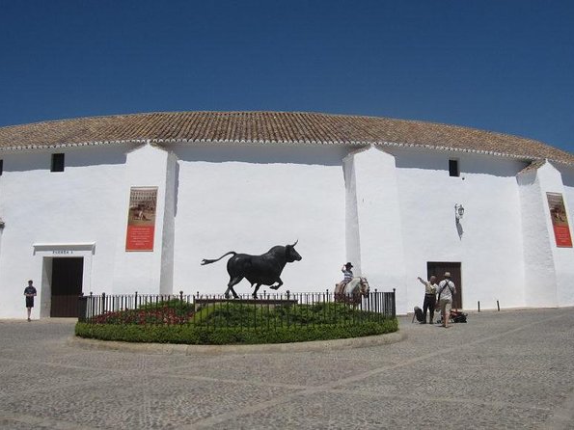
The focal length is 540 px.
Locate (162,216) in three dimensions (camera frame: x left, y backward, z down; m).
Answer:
(4.09, -17.82, 0.05)

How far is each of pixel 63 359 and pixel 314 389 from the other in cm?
487

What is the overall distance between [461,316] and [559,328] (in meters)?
2.61

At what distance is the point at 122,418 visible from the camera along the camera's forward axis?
507 cm

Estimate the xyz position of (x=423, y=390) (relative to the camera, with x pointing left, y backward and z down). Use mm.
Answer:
(-1555, -6221, 2000)

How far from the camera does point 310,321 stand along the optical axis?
10.4 metres

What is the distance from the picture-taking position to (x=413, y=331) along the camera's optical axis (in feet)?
42.6

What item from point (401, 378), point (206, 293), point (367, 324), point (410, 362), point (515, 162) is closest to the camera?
point (401, 378)

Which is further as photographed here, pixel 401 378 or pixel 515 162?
pixel 515 162

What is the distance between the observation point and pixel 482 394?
596 cm

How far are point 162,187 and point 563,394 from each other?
14319mm

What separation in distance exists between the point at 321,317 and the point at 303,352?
120 cm

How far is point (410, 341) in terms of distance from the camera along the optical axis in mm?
10880

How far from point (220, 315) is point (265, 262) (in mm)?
2642

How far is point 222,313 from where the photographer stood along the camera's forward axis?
10.2m

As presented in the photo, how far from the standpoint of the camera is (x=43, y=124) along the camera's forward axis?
2311 cm

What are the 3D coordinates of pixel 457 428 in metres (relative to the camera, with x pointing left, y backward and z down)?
(-1.47, -4.71, 1.84)

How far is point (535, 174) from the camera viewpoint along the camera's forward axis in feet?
68.3

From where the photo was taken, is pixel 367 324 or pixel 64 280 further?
pixel 64 280

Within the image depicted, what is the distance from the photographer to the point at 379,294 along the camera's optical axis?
487 inches

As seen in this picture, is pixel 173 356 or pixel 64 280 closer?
pixel 173 356

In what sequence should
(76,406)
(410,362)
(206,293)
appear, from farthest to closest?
(206,293), (410,362), (76,406)

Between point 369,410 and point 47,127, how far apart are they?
824 inches
